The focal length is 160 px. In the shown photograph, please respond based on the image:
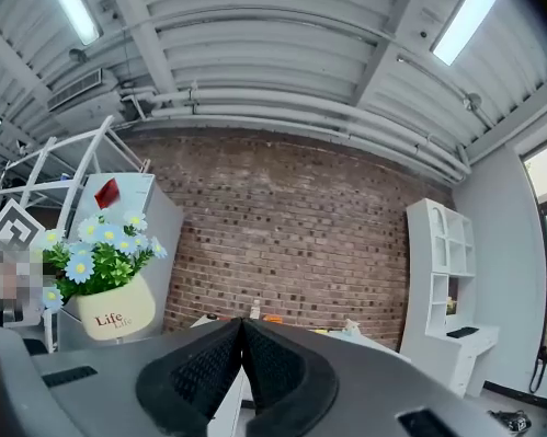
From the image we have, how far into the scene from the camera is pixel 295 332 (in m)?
0.083

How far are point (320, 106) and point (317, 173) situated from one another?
23.00 inches

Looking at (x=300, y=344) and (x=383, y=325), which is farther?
(x=383, y=325)

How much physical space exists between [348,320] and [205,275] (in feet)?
3.841

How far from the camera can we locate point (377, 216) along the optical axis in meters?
1.517

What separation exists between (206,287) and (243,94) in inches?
63.06

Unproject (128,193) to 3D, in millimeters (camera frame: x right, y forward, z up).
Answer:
(-724, 657, 154)

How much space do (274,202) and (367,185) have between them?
38.40 inches

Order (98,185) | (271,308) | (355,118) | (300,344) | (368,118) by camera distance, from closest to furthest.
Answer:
1. (300,344)
2. (98,185)
3. (271,308)
4. (368,118)
5. (355,118)

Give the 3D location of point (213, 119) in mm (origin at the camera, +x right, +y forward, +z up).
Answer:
(-593, 1574, 1059)

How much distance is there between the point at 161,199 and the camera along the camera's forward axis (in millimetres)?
846

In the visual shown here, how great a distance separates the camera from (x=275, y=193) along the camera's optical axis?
1442 mm

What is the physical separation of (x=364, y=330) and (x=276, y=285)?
2.884 feet

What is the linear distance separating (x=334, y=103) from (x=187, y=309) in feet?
6.810

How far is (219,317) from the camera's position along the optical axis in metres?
1.063

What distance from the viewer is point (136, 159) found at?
1151mm

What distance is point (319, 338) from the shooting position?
76 mm

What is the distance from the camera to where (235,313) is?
1.090 m

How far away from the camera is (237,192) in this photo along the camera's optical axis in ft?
4.599

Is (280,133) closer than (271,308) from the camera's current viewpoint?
No

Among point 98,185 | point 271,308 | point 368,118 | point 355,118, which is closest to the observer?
point 98,185

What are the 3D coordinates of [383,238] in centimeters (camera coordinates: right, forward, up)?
(103.2, 145.4, -15.8)
